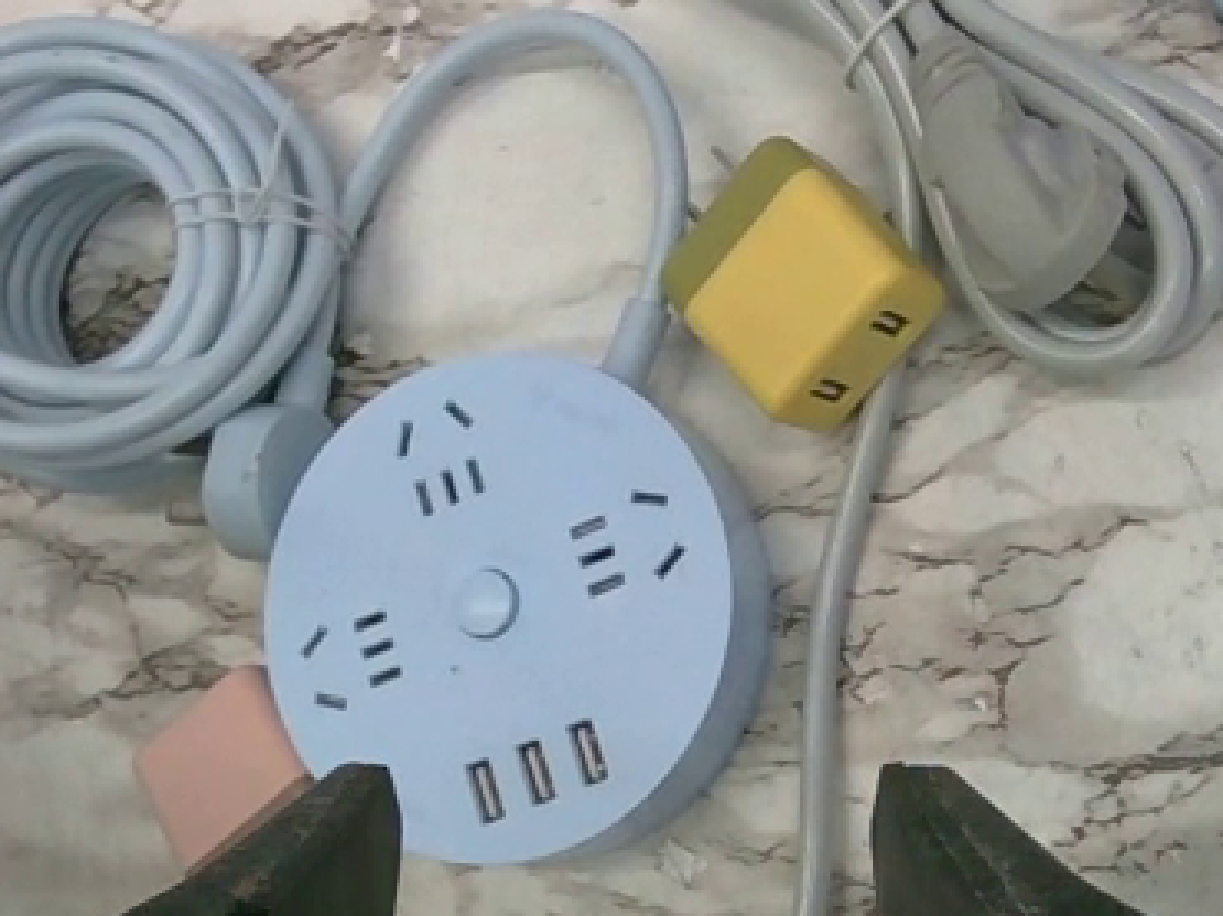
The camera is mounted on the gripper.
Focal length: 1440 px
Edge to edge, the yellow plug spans 1.9 inches.
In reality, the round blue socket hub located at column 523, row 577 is 4.4 inches wide.
